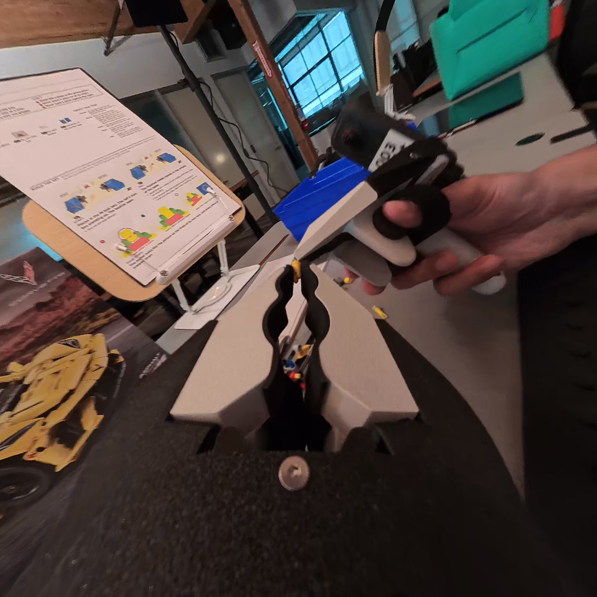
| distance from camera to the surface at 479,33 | 0.850m. |
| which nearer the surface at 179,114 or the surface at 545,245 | The surface at 545,245. |
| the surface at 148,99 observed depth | 3.743m. |
